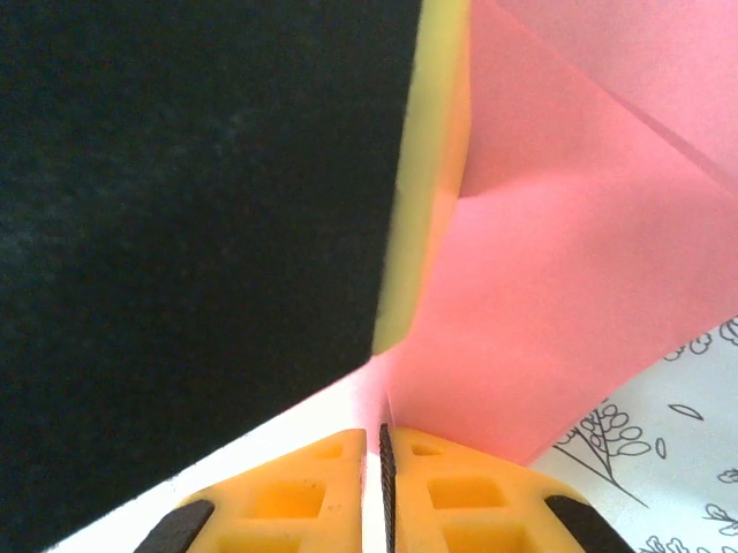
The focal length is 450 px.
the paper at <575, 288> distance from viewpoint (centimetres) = 7.2
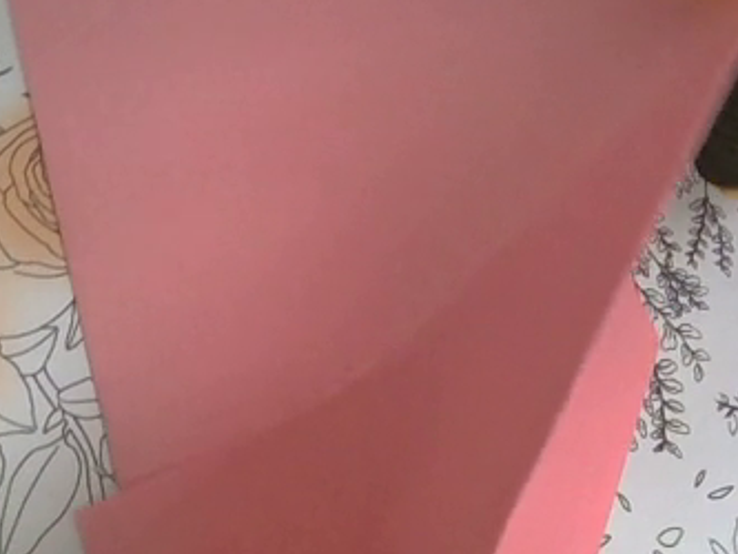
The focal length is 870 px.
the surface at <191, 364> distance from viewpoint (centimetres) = 11.0
